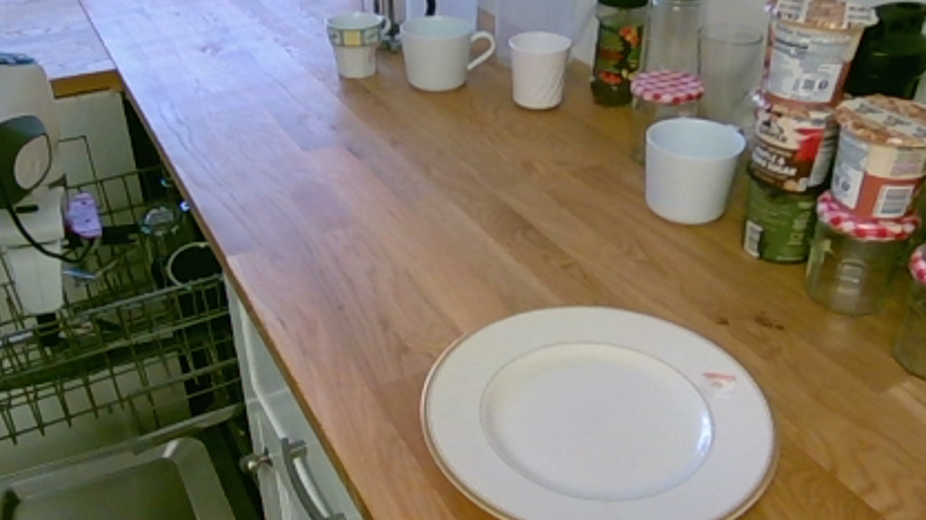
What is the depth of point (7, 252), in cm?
88.0
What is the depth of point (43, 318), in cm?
100.4
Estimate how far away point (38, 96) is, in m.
0.872
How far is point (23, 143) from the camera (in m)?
0.811
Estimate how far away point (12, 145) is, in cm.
80.0
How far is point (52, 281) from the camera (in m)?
0.900
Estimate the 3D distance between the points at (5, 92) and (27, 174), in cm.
8.5
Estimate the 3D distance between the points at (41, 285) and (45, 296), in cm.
1.4
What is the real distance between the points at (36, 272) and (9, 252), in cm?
3.2
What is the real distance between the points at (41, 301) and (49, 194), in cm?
11.5
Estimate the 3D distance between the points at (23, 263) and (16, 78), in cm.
18.7
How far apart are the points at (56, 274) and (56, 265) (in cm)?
1.0
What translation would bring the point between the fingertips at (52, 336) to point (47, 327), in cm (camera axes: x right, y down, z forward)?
0.5, -1.2, -2.1
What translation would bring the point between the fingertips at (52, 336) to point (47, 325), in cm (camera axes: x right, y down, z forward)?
0.6, -1.5, -2.3
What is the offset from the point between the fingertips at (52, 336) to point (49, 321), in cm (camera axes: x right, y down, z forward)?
1.0, -2.0, -2.6
